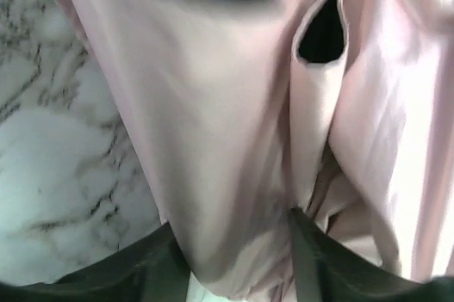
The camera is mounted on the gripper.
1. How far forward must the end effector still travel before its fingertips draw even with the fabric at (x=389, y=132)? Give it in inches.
0.3 in.
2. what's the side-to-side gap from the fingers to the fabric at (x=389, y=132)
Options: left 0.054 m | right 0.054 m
right 0.054 m
